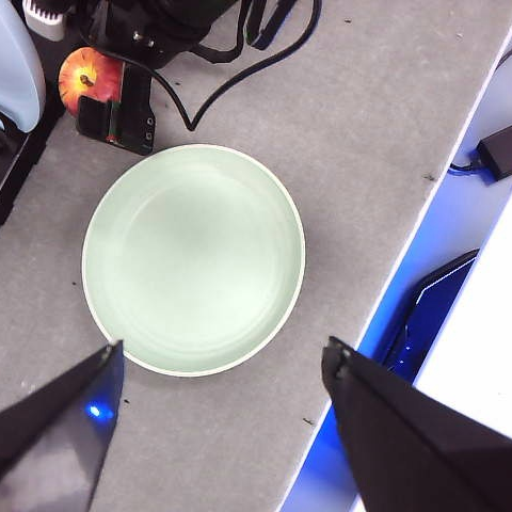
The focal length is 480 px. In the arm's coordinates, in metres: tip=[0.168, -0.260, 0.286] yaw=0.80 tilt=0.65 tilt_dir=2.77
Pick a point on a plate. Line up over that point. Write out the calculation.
Plate: at (193, 256)
Where the gripper would land: (323, 366)
Error right in the image ≈ -0.108 m
Error up in the image ≈ 0.097 m
Image right, in the arm's axes = (cos(yaw), sin(yaw)) = (cos(0.80), sin(0.80)) = (0.697, 0.717)
Image up, in the arm's axes = (-sin(yaw), cos(yaw)) = (-0.717, 0.697)
Move = error right * image right + error up * image up = -0.108 * (0.697, 0.717) + 0.097 * (-0.717, 0.697) = (-0.145, -0.010) m
New position = tip + move = (0.168, -0.260) + (-0.145, -0.010) = (0.023, -0.270) m
Distance to move = sqrt((-0.145)^2 + (-0.010)^2) = 0.145 m
Lined up to begin with (within 0.02 m)? 0.145 >= 0.02, so no
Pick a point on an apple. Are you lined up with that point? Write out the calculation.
Apple: at (90, 74)
Where the gripper would land: (323, 366)
Error right in the image ≈ -0.175 m
Error up in the image ≈ 0.245 m
Image right, in the arm's axes = (cos(yaw), sin(yaw)) = (cos(0.80), sin(0.80)) = (0.697, 0.717)
Image up, in the arm's axes = (-sin(yaw), cos(yaw)) = (-0.717, 0.697)
Move = error right * image right + error up * image up = -0.175 * (0.697, 0.717) + 0.245 * (-0.717, 0.697) = (-0.298, 0.045) m
New position = tip + move = (0.168, -0.260) + (-0.298, 0.045) = (-0.130, -0.215) m
Distance to move = sqrt((-0.298)^2 + 0.045^2) = 0.301 m
Lined up (within 0.02 m)? 0.301 >= 0.02, so no
